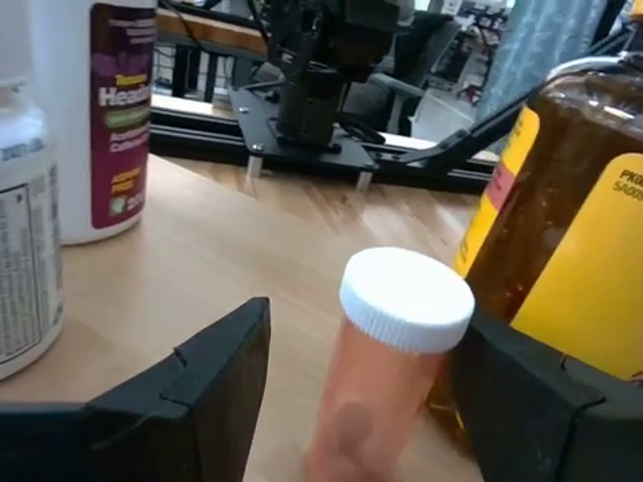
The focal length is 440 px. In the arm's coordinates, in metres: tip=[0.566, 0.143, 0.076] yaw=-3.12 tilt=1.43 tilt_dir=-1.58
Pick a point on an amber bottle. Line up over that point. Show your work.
Amber bottle: at (623, 229)
Where the gripper would land: (327, 429)
Offset right in the image: about 0.047 m
Offset up in the image: about -0.005 m, after correcting for the viewing angle (in raw pixels, the point is above the landing spot)
Image right, in the arm's axes = (cos(yaw), sin(yaw)) = (cos(-3.12), sin(-3.12)) = (-1.000, -0.022)
Image up, in the arm's axes = (-sin(yaw), cos(yaw)) = (0.022, -1.000)
Move = offset right * image right + offset up * image up = 0.047 * (-1.000, -0.022) + (-0.005) * (0.022, -1.000) = (-0.047, 0.004) m
New position = tip + move = (0.566, 0.143) + (-0.047, 0.004) = (0.519, 0.147) m
Distance to move = sqrt((-0.047)^2 + 0.004^2) = 0.047 m
Lined up already (within 0.02 m)? 0.047 >= 0.02, so no
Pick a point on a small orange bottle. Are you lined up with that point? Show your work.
Small orange bottle: at (390, 351)
Where the gripper would land: (327, 429)
Offset right in the image: about -0.001 m
Offset up in the image: about -0.024 m, after correcting for the viewing angle (in raw pixels, the point is above the landing spot)
Image right, in the arm's axes = (cos(yaw), sin(yaw)) = (cos(-3.12), sin(-3.12)) = (-1.000, -0.022)
Image up, in the arm's axes = (-sin(yaw), cos(yaw)) = (0.022, -1.000)
Move = offset right * image right + offset up * image up = -0.001 * (-1.000, -0.022) + (-0.024) * (0.022, -1.000) = (0.000, 0.024) m
New position = tip + move = (0.566, 0.143) + (0.000, 0.024) = (0.566, 0.167) m
Distance to move = sqrt(0.000^2 + 0.024^2) = 0.024 m
Lined up (within 0.02 m)? 0.024 >= 0.02, so no
